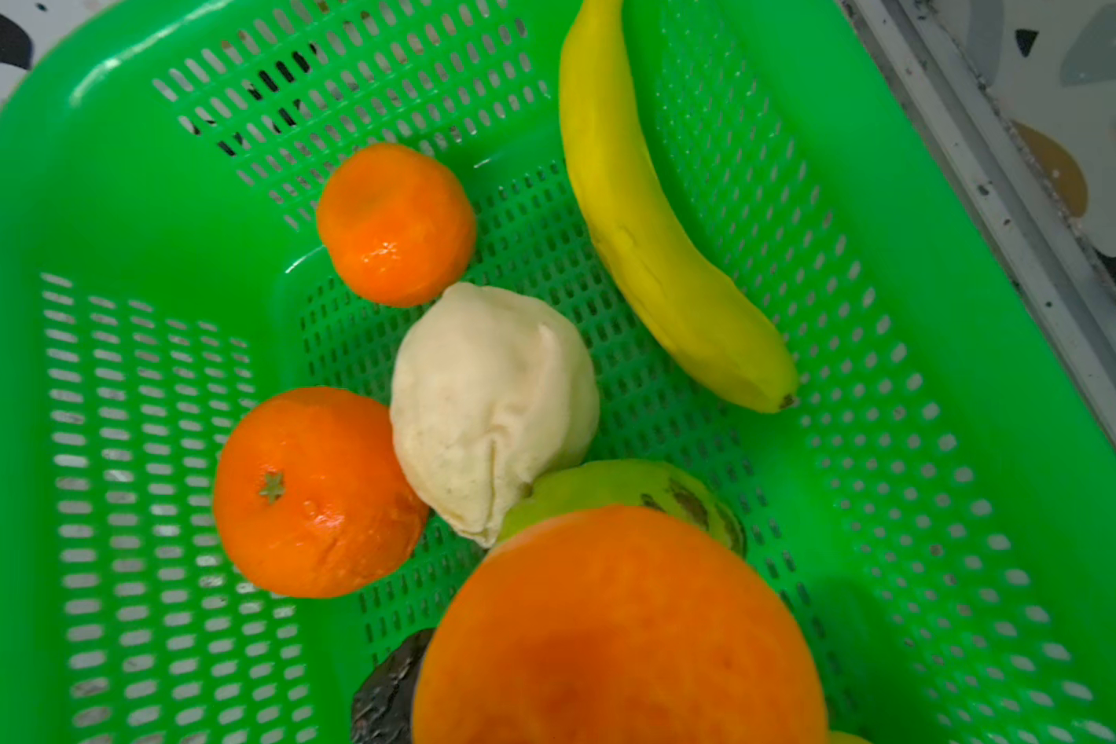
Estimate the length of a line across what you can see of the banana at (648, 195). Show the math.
True size ~ 14.1 cm
Opposite edges: (574, 22), (737, 404)
Apparent size = sqrt((737 - 574)**2 + (404 - 22)**2) = 415 px
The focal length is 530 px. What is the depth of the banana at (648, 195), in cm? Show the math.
Distance from the camera = focal length * true size / apparent size = 530 * 14.1 / 415 = 18.0 cm
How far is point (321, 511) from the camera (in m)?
0.173
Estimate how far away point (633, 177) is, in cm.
20.1
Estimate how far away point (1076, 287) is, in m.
0.238
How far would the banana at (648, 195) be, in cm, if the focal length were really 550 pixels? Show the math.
Distance from the camera = focal length * true size / apparent size = 550 * 14.1 / 415 = 18.7 cm
